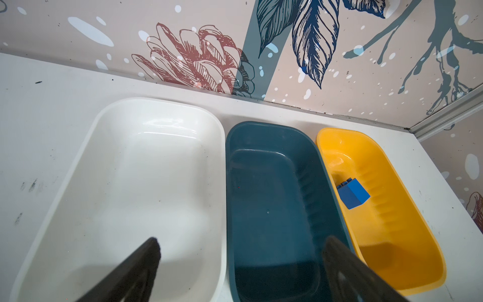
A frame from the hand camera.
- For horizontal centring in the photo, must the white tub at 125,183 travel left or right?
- right
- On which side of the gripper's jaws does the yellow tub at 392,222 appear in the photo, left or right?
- right
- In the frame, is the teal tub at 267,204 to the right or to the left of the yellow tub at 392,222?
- left
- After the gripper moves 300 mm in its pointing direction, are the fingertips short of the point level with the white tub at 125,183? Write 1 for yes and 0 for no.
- 0
